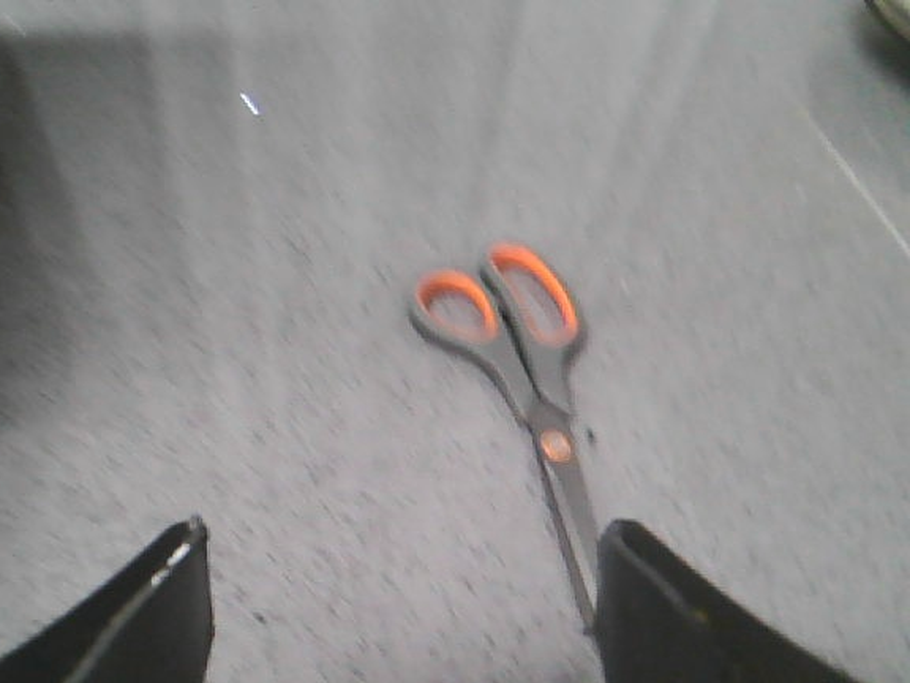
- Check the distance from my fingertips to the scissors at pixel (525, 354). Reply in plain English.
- That's about 232 mm.
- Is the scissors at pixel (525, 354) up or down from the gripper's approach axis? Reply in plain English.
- It's down.
